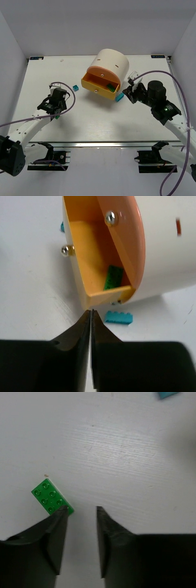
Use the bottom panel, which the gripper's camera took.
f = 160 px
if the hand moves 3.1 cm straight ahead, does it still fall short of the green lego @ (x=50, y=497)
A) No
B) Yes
B
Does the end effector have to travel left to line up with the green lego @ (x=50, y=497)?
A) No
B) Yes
B
